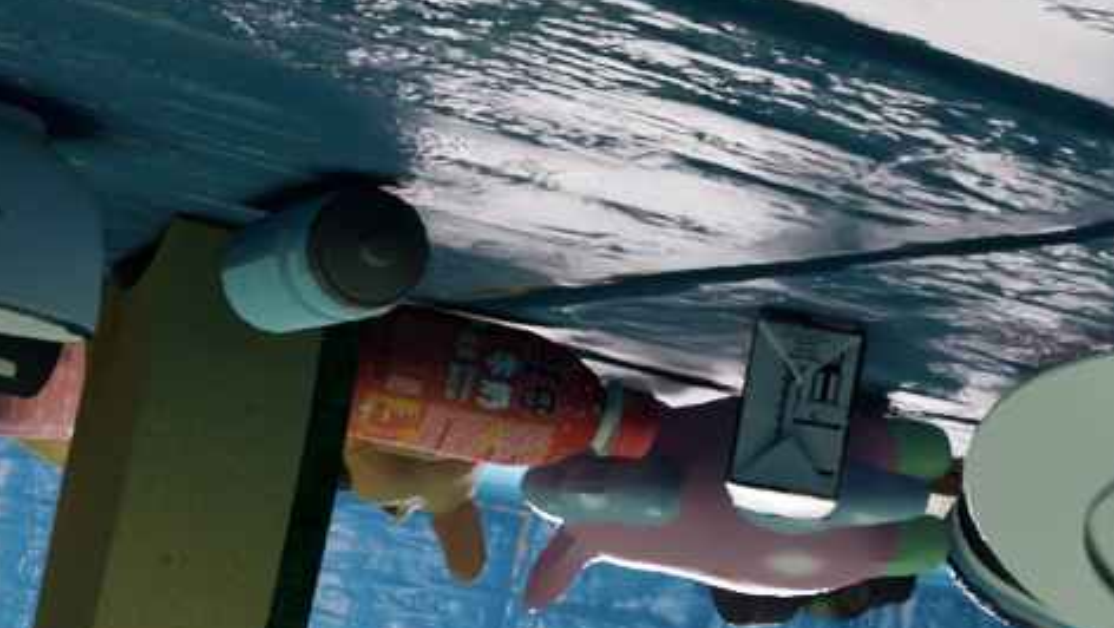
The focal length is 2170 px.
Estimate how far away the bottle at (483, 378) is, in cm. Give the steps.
Edges: (358, 368), (656, 431)
True size ≈ 13.0 cm
Size in pixels = √((656 - 358)² + (431 - 368)²) = 305 px
Depth = focal length · true size / size in pixels = 2170 · 13.0 / 305 = 92.5 cm
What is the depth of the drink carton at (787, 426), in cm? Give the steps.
Edges: (812, 313), (780, 517)
True size ≈ 7.6 cm
Size in pixels = √((812 - 780)² + (517 - 313)²) = 206 px
Depth = focal length · true size / size in pixels = 2170 · 7.6 / 206 = 80.1 cm
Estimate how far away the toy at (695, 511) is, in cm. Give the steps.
Edges: (524, 495), (956, 481)
True size ≈ 19.6 cm
Size in pixels = √((956 - 524)² + (495 - 481)²) = 432 px
Depth = focal length · true size / size in pixels = 2170 · 19.6 / 432 = 98.5 cm
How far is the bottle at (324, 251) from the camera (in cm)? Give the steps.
Edges: (224, 295), (425, 227)
True size ≈ 6.7 cm
Size in pixels = √((425 - 224)² + (295 - 227)²) = 212 px
Depth = focal length · true size / size in pixels = 2170 · 6.7 / 212 = 68.6 cm
